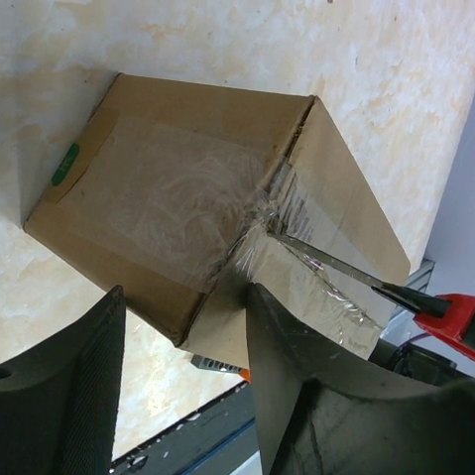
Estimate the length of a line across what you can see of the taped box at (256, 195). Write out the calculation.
Physical size ~ 9.0 cm
Endpoints: (164, 335), (319, 100)
Size in the image = sqrt((319 - 164)**2 + (335 - 100)**2) = 282 px
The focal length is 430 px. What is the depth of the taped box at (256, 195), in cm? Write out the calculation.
Distance = focal length * physical size / size in the image = 430 * 9.0 / 282 = 13.7 cm
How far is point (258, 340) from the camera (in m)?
0.119
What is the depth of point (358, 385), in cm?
6.6
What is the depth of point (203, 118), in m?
0.162
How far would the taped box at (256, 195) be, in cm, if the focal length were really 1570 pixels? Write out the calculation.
Distance = focal length * physical size / size in the image = 1570 * 9.0 / 282 = 50.1 cm
